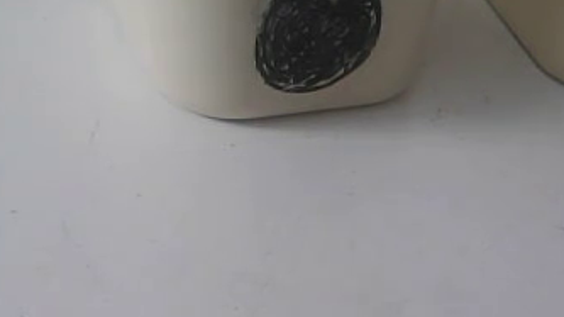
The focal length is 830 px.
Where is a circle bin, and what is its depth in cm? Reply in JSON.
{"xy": [249, 26], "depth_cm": 44.1}
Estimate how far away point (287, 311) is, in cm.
36.8
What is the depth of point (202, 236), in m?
0.400
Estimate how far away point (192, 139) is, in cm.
46.2
